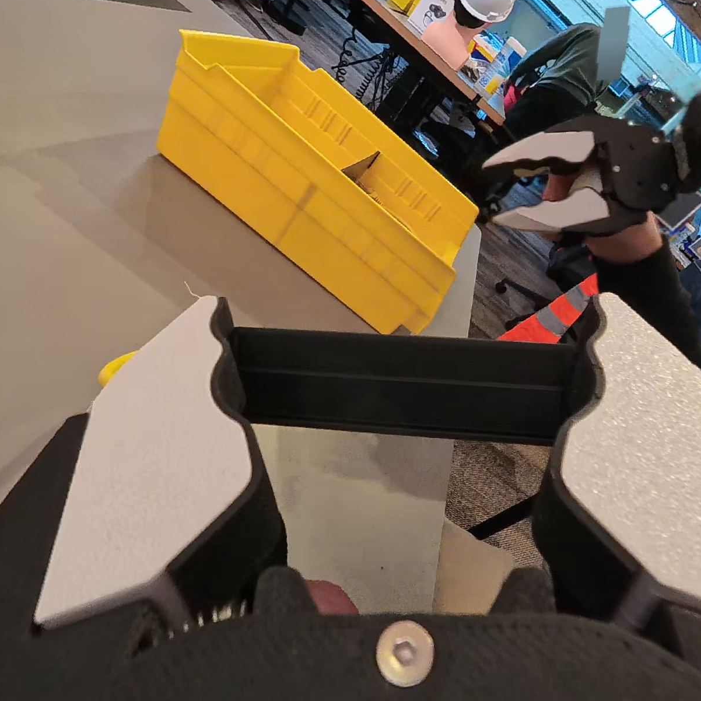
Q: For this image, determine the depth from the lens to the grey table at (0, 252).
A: about 28.9 cm
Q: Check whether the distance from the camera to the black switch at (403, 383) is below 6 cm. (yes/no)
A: no
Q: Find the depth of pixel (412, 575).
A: about 29.9 cm
